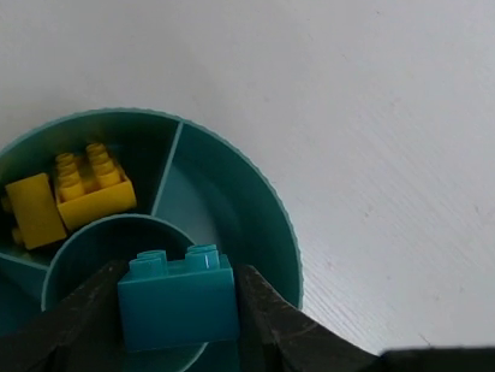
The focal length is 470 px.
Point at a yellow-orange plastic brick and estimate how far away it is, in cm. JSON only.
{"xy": [30, 198], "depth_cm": 22.8}
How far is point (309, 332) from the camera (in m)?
0.088
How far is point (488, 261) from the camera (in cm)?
32.7
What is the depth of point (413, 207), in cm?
31.6
